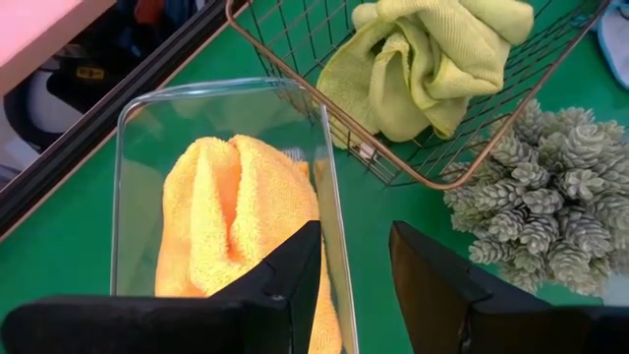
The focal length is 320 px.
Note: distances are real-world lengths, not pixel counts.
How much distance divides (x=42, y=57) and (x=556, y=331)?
606mm

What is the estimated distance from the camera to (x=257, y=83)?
10.14 inches

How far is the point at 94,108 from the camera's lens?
33.7 centimetres

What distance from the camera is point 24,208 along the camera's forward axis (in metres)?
0.315

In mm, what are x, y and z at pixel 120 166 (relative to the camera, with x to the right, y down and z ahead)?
(-150, -11, 241)

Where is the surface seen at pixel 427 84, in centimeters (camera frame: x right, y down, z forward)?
(9.2, -8.2, 26.7)

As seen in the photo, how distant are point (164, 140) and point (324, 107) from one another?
147 mm

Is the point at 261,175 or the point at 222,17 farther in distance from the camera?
the point at 222,17

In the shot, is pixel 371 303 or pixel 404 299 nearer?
pixel 404 299

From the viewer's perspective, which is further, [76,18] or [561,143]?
[76,18]

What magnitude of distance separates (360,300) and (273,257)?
26.1 centimetres

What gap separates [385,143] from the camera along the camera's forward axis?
1.159ft

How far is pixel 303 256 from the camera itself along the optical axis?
0.251 ft

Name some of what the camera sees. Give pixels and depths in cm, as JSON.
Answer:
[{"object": "lime green towel", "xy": [431, 54], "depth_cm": 25.9}]

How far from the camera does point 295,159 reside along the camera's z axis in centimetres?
33.4

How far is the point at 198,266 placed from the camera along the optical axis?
20.0 cm

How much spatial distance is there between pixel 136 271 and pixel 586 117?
344 mm

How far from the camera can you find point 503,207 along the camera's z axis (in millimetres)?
221
